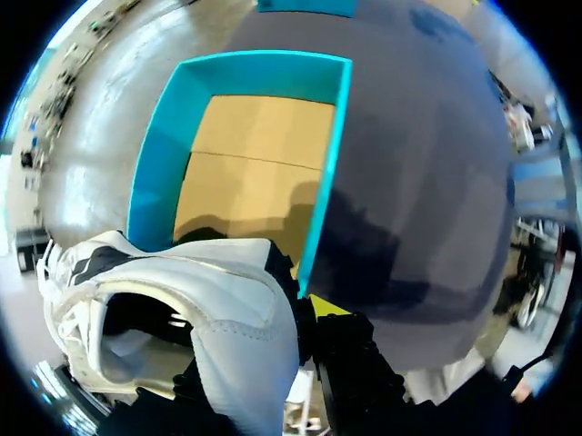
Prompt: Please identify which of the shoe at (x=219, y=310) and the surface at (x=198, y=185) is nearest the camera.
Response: The shoe at (x=219, y=310).

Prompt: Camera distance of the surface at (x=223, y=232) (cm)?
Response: 35.9 centimetres.

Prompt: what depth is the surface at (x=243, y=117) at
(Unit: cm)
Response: 34.4 centimetres.

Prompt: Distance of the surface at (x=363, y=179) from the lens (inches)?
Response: 13.2 inches.

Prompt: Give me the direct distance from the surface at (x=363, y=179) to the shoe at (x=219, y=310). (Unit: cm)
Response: 33.7 centimetres.

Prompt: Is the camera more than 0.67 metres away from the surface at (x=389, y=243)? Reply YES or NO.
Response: NO.

